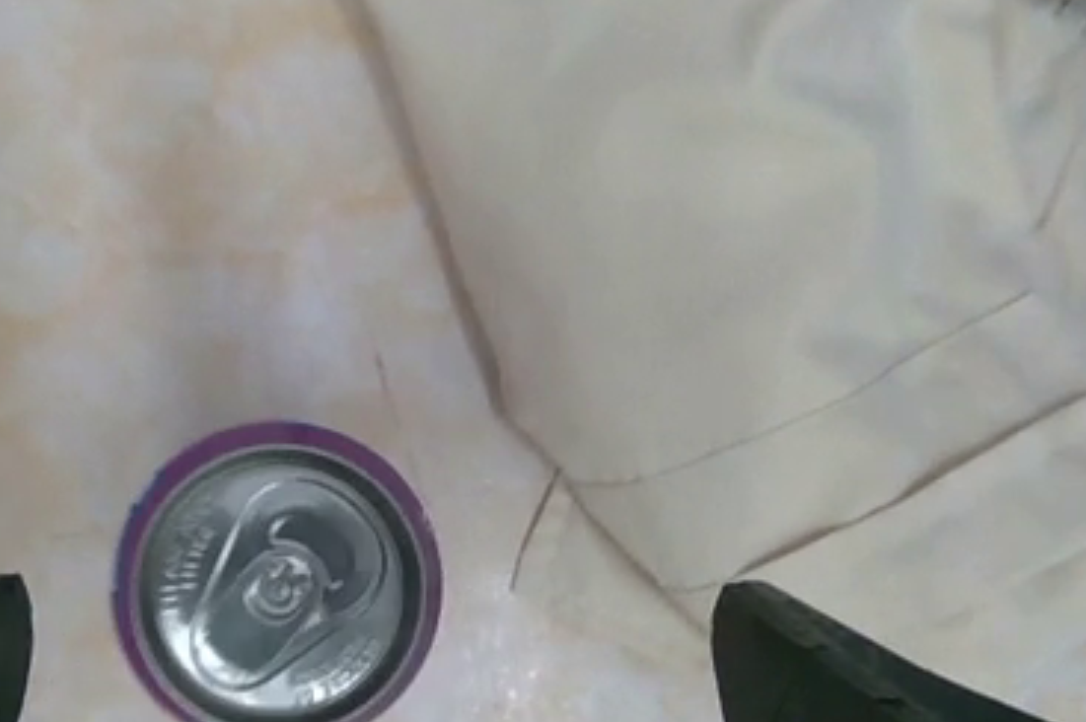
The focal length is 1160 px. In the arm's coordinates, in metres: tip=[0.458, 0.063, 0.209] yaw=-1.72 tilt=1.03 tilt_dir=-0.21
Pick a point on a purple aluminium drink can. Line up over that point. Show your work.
Purple aluminium drink can: pixel (279, 566)
Where the gripper would land: (339, 607)
Gap right in the image: about -0.011 m
Gap up in the image: about 0.007 m
Image right, in the arm's axes = (cos(yaw), sin(yaw)) = (cos(-1.72), sin(-1.72)) = (-0.149, -0.989)
Image up, in the arm's axes = (-sin(yaw), cos(yaw)) = (0.989, -0.149)
Move = gap right * image right + gap up * image up = -0.011 * (-0.149, -0.989) + 0.007 * (0.989, -0.149) = (0.009, 0.010) m
New position = tip + move = (0.458, 0.063) + (0.009, 0.010) = (0.467, 0.073) m
Distance to move = sqrt(0.009^2 + 0.010^2) = 0.013 m
Already lined up (within 0.02 m)? 0.013 < 0.02, so yes
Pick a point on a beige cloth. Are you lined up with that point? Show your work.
Beige cloth: pixel (773, 173)
Where the gripper would land: (339, 607)
Gap right in the image: about 0.117 m
Gap up in the image: about 0.115 m
Image right, in the arm's axes = (cos(yaw), sin(yaw)) = (cos(-1.72), sin(-1.72)) = (-0.149, -0.989)
Image up, in the arm's axes = (-sin(yaw), cos(yaw)) = (0.989, -0.149)
Move = gap right * image right + gap up * image up = 0.117 * (-0.149, -0.989) + 0.115 * (0.989, -0.149) = (0.096, -0.133) m
New position = tip + move = (0.458, 0.063) + (0.096, -0.133) = (0.554, -0.070) m
Distance to move = sqrt(0.096^2 + (-0.133)^2) = 0.164 m
Lined up (within 0.02 m)? 0.164 >= 0.02, so no
